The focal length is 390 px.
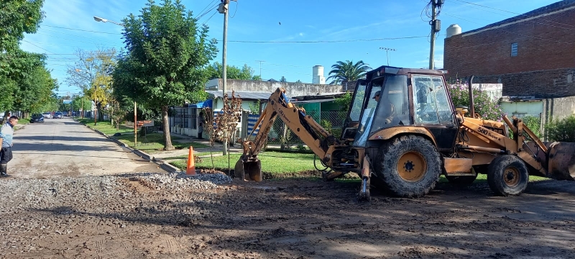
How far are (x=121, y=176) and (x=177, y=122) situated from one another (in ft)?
73.0

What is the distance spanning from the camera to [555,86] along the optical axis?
23.4 meters

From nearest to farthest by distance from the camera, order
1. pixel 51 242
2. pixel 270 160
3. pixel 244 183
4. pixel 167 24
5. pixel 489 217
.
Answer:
pixel 51 242 → pixel 489 217 → pixel 244 183 → pixel 270 160 → pixel 167 24

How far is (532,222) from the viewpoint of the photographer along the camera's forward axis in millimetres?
6207

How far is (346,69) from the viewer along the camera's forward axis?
55656mm

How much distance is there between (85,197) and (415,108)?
6.75 m

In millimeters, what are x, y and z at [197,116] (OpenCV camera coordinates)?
(-5948, -877, 25953)

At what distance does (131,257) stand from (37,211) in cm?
325

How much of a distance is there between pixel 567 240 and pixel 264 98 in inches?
812

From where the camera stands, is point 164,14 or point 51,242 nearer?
point 51,242

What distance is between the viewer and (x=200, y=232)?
545cm

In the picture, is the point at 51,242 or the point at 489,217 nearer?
the point at 51,242

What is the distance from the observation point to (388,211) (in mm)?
6750

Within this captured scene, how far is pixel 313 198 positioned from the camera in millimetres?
7844

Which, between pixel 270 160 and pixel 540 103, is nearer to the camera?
pixel 270 160

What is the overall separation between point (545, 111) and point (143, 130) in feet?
80.9

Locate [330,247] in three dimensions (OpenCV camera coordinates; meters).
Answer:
(0.53, 1.46, 4.86)

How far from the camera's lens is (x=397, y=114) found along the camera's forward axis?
310 inches

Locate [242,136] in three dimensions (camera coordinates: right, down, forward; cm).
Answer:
(-240, 36, 2103)

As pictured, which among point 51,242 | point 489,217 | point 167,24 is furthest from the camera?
point 167,24

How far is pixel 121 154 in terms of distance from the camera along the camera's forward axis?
60.1ft

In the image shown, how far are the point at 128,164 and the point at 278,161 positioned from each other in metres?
5.79

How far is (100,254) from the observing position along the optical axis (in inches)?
180
